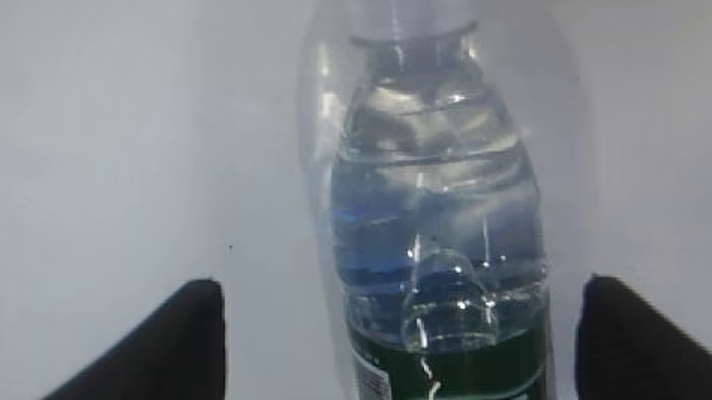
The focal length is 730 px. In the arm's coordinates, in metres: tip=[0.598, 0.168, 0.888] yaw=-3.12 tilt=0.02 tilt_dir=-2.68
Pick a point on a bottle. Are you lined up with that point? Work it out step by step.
Bottle: at (436, 222)
Spot straight below the gripper: (395, 159)
Offset right in the image ≈ 0.011 m
Offset up in the image ≈ -0.014 m
Image right, in the arm's axes = (cos(yaw), sin(yaw)) = (cos(-3.12), sin(-3.12)) = (-1.000, -0.022)
Image up, in the arm's axes = (-sin(yaw), cos(yaw)) = (0.022, -1.000)
Move = offset right * image right + offset up * image up = 0.011 * (-1.000, -0.022) + (-0.014) * (0.022, -1.000) = (-0.011, 0.014) m
Target = tip + move = (0.598, 0.168) + (-0.011, 0.014) = (0.587, 0.182) m
Distance to move = sqrt((-0.011)^2 + 0.014^2) = 0.018 m
Lined up (within 0.02 m)? 0.018 < 0.02, so yes
